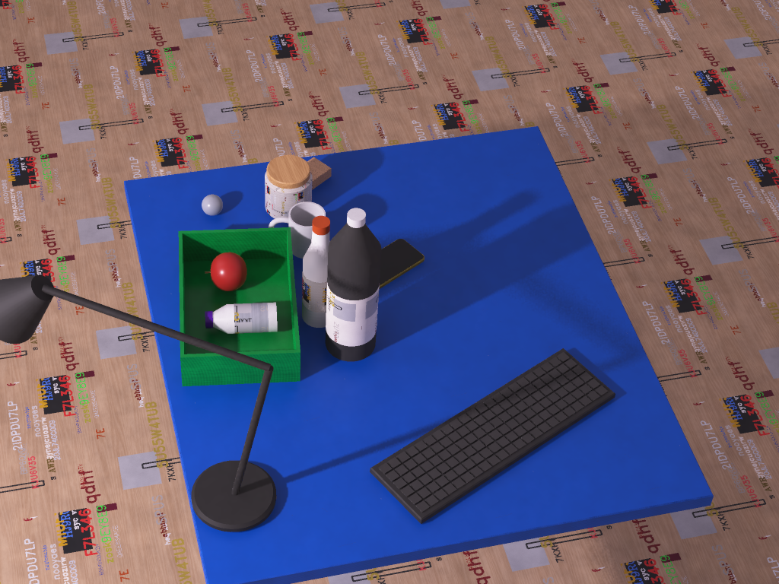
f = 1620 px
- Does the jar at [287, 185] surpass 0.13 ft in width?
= yes
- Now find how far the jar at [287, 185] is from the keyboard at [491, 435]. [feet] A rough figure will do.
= 2
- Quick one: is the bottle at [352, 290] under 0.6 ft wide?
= yes
